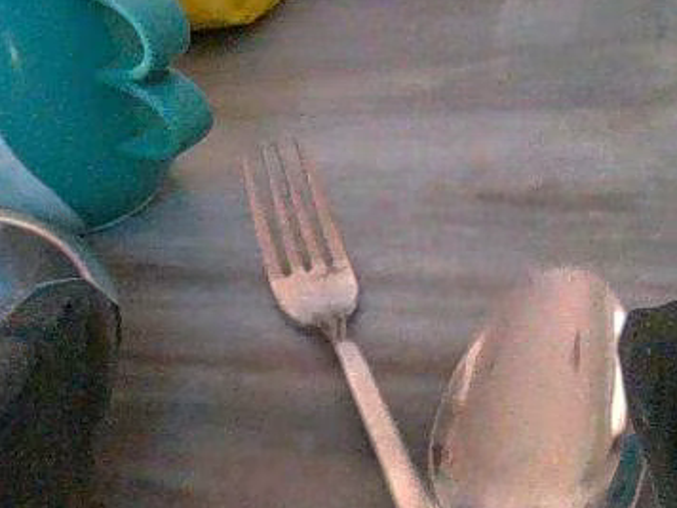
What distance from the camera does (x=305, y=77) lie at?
0.336 m

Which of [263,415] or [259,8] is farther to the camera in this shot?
[259,8]

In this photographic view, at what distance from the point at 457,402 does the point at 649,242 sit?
8.6 centimetres

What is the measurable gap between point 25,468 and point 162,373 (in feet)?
0.421

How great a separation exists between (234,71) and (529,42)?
130 mm

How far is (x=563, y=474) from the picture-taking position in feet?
0.489

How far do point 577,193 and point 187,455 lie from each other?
14.2cm

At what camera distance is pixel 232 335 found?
205mm

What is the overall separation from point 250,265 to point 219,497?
0.272ft

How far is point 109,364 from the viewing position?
9.5 centimetres

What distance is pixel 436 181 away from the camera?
25.4 centimetres

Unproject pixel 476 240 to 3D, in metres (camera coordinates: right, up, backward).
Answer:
(0.040, 0.004, -0.226)

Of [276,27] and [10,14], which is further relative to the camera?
[276,27]

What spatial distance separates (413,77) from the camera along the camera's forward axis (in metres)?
0.321

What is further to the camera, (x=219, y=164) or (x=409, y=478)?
(x=219, y=164)

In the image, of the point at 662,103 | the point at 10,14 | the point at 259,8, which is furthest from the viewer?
the point at 259,8

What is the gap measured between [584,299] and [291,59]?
0.217 metres

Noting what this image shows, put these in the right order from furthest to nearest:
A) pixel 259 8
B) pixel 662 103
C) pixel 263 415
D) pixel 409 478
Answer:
1. pixel 259 8
2. pixel 662 103
3. pixel 263 415
4. pixel 409 478

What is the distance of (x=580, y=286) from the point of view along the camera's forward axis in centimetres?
17.6

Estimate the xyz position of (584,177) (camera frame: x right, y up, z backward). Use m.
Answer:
(0.076, 0.024, -0.245)

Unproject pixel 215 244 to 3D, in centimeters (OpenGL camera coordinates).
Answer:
(-3.9, 0.3, -24.0)

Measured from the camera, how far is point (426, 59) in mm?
333

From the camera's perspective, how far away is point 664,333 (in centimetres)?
9.1
